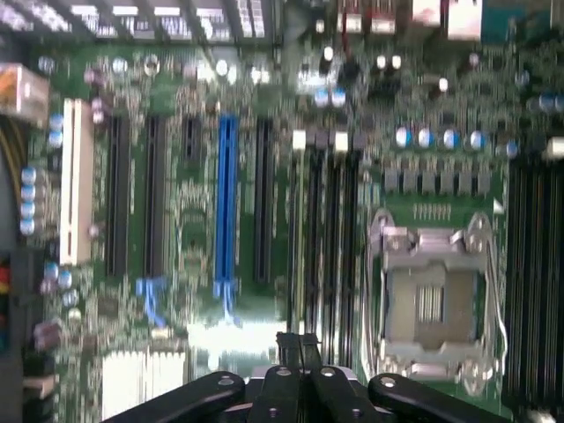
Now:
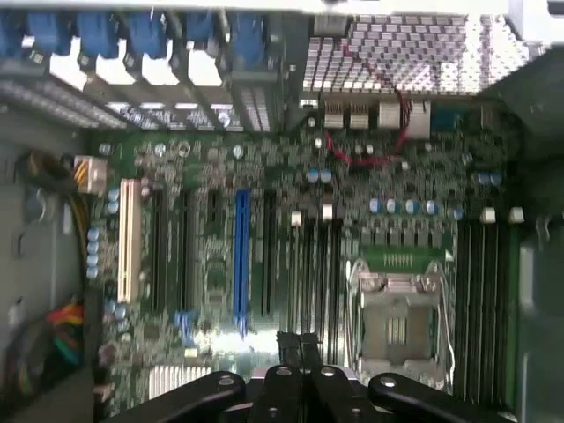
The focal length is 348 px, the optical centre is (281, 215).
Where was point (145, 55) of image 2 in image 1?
out of view
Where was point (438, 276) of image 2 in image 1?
[485, 232]
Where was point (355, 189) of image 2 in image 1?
[376, 119]
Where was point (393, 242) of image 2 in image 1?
[426, 188]
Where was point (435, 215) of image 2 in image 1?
[481, 153]
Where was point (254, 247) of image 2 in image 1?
[243, 194]
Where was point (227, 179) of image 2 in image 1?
[208, 105]
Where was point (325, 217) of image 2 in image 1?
[338, 152]
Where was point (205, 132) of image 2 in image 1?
[180, 43]
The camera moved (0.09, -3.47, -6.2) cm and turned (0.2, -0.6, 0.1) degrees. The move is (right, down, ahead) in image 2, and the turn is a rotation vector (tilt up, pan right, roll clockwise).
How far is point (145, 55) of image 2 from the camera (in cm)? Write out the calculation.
In image 1: out of view, so can't triangulate
Depth ≈ 14.7 cm
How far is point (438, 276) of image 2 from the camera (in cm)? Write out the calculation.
In image 1: (485, 232)
Lens distortion: small
Without the rotation = (485, 232) rotated by (-0.2, 0.6, -0.1) degrees = (490, 233)
Disparity in x = 490 - 438 = 52 px
Pixels from centre = 490 - 281 = 209 px
Depth = (focal length · move right - pixels from centre · move ahead) / disparity = (348 · 0.09 - 209 · (-6.2)) / 52 = (31.32 - (-1295.8)) / 52 = 1327.12 / 52 = 25.5 cm
